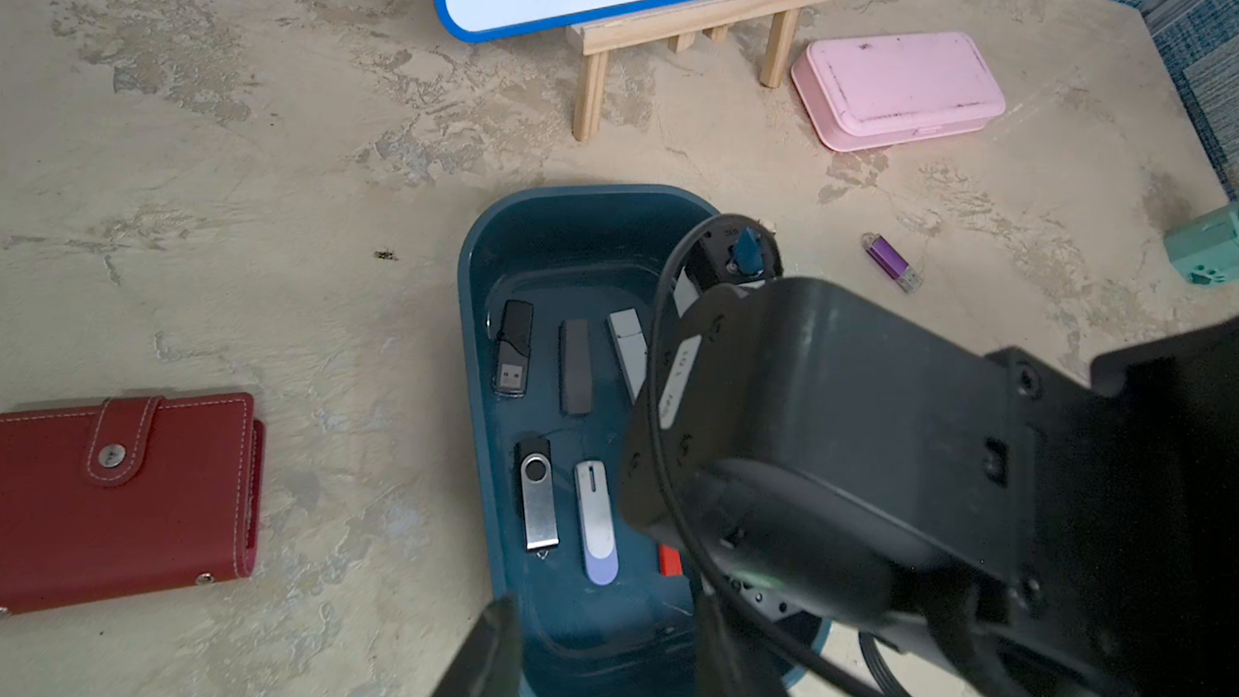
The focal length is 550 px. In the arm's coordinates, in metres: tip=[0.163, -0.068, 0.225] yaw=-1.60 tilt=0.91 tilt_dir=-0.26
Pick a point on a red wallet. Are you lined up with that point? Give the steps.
Red wallet: at (114, 493)
Going straight down, the gripper lands at: (497, 587)
Error right in the picture: about -0.168 m
Error up in the picture: about 0.036 m
Picture right, in the arm's axes = (cos(yaw), sin(yaw)) = (cos(-1.60), sin(-1.60)) = (-0.029, -1.000)
Picture up, in the arm's axes = (-sin(yaw), cos(yaw)) = (1.000, -0.029)
Move = error right * picture right + error up * picture up = -0.168 * (-0.029, -1.000) + 0.036 * (1.000, -0.029) = (0.041, 0.167) m
Goal = tip + move = (0.163, -0.068) + (0.041, 0.167) = (0.204, 0.099) m
Length of the move = sqrt(0.041^2 + 0.167^2) = 0.172 m
Lined up (within 0.02 m)? 0.172 >= 0.02, so no
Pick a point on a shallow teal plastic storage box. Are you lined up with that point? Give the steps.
Shallow teal plastic storage box: at (565, 249)
Going straight down, the gripper lands at: (497, 587)
Error right in the picture: about 0.025 m
Error up in the picture: about 0.180 m
Picture right, in the arm's axes = (cos(yaw), sin(yaw)) = (cos(-1.60), sin(-1.60)) = (-0.029, -1.000)
Picture up, in the arm's axes = (-sin(yaw), cos(yaw)) = (1.000, -0.029)
Move = error right * picture right + error up * picture up = 0.025 * (-0.029, -1.000) + 0.180 * (1.000, -0.029) = (0.179, -0.030) m
Goal = tip + move = (0.163, -0.068) + (0.179, -0.030) = (0.342, -0.098) m
Length of the move = sqrt(0.179^2 + (-0.030)^2) = 0.181 m
Lined up (within 0.02 m)? 0.181 >= 0.02, so no
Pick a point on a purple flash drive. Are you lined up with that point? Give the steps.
Purple flash drive: at (879, 249)
Going straight down, the gripper lands at: (497, 587)
Error right in the picture: about 0.272 m
Error up in the picture: about 0.222 m
Picture right, in the arm's axes = (cos(yaw), sin(yaw)) = (cos(-1.60), sin(-1.60)) = (-0.029, -1.000)
Picture up, in the arm's axes = (-sin(yaw), cos(yaw)) = (1.000, -0.029)
Move = error right * picture right + error up * picture up = 0.272 * (-0.029, -1.000) + 0.222 * (1.000, -0.029) = (0.214, -0.278) m
Goal = tip + move = (0.163, -0.068) + (0.214, -0.278) = (0.377, -0.346) m
Length of the move = sqrt(0.214^2 + (-0.278)^2) = 0.351 m
Lined up (within 0.02 m)? 0.351 >= 0.02, so no
